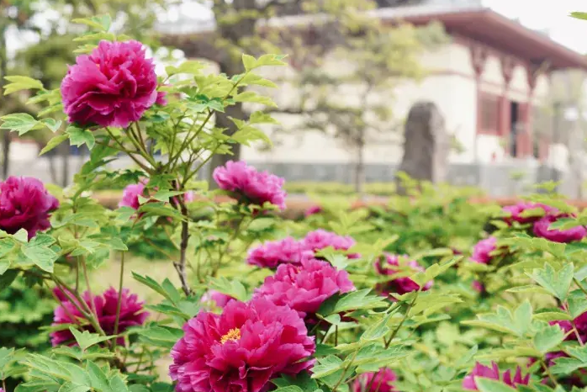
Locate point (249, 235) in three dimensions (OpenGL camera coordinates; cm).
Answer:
(-11, -10, -184)

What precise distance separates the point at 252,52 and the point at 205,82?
7.83 meters

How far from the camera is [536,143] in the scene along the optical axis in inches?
959

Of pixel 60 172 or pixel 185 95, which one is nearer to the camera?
pixel 185 95

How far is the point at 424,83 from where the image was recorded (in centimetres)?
1777

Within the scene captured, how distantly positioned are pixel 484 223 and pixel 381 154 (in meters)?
15.8

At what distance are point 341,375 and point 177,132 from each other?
66 cm

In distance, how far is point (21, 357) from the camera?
1331 mm

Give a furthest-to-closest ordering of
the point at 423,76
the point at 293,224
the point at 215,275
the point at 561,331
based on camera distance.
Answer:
1. the point at 423,76
2. the point at 293,224
3. the point at 215,275
4. the point at 561,331

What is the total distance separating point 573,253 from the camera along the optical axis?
51.4 inches

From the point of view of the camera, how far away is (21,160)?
85.1ft

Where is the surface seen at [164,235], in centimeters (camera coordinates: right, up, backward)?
(-36, -11, -196)

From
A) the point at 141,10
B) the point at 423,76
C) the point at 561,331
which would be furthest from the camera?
the point at 423,76

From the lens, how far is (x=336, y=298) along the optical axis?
1.19 m

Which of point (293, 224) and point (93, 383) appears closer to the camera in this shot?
point (93, 383)

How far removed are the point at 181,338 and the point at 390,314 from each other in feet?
1.25

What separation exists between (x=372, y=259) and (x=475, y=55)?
58.7ft

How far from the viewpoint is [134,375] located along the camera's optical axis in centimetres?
144

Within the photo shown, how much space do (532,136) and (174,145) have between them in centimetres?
2396

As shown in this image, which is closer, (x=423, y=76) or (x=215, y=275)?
(x=215, y=275)

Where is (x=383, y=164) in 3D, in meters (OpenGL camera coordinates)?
(2.45, 0.86, -19.08)

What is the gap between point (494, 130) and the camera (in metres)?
20.0

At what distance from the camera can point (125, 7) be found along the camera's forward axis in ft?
38.2
